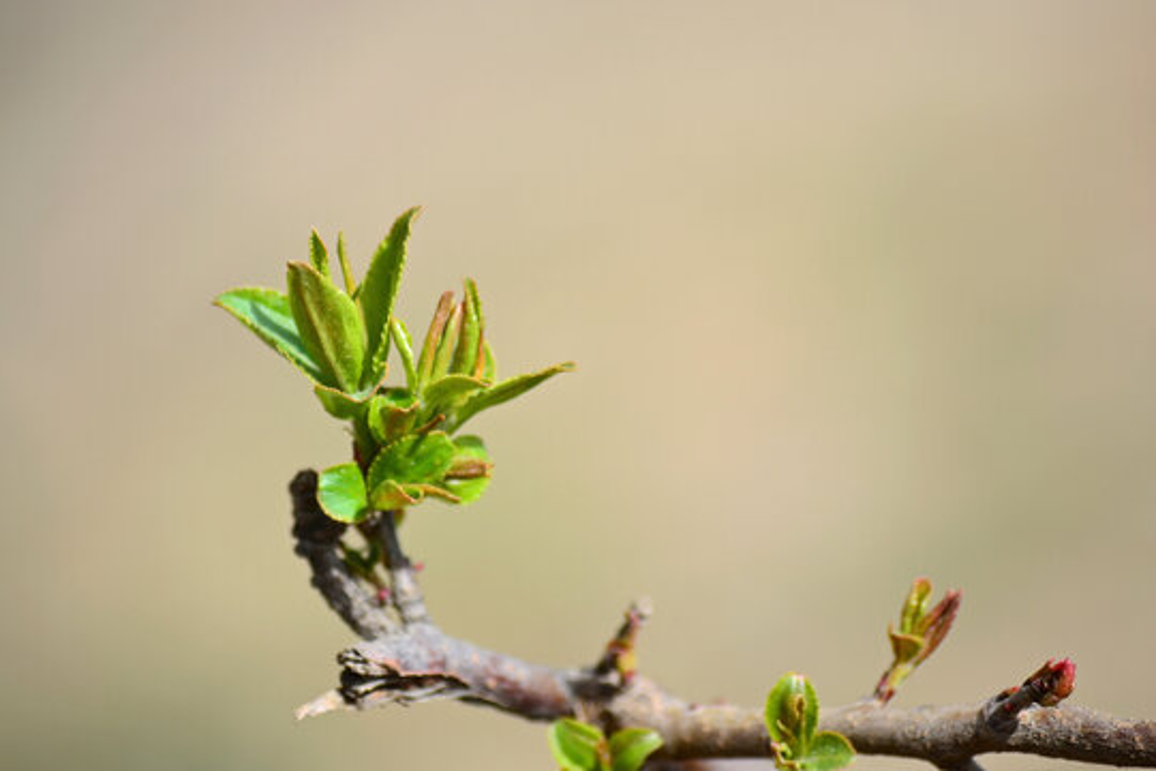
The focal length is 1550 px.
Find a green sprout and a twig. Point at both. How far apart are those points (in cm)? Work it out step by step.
Green sprout: at (358, 375), depth ≈ 16.1 cm
Twig: at (401, 572), depth ≈ 17.8 cm
Difference in the image plane ≈ 2.3 cm
Depth difference = 17.8 − 16.1 = 1.7 cm
Straight-line distance = √(difference in the image plane² + depth difference²) = √(2.3² + 1.7²) = 2.9 cm
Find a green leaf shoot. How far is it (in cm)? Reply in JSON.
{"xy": [384, 285], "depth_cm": 15.5}
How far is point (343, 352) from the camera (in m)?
0.158
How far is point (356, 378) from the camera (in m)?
0.161
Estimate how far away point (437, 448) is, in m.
0.160
